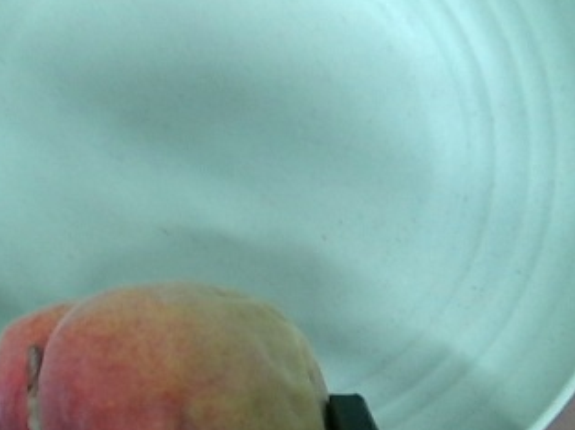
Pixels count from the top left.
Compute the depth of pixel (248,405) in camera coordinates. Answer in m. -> about 0.130 meters
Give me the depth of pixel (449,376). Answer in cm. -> about 21.9 centimeters
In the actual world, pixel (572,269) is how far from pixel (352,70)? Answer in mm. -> about 82 millimeters
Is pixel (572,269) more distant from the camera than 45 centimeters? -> no
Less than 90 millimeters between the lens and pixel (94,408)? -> no
